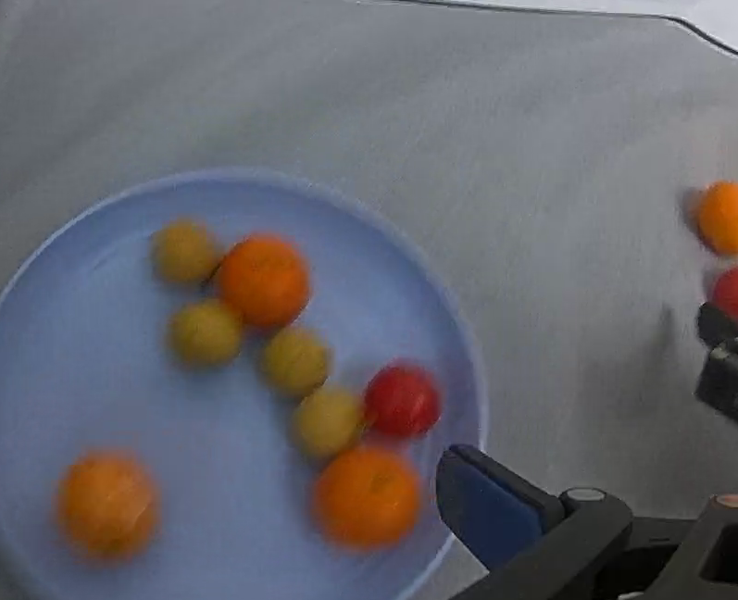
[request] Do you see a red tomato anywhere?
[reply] yes
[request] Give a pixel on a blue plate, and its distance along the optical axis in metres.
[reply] (52, 332), 0.259 metres
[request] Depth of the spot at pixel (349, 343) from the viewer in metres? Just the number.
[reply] 0.284
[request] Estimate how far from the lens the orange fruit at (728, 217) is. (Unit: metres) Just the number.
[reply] 0.339
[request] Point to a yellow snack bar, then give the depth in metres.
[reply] no yellow snack bar in this image
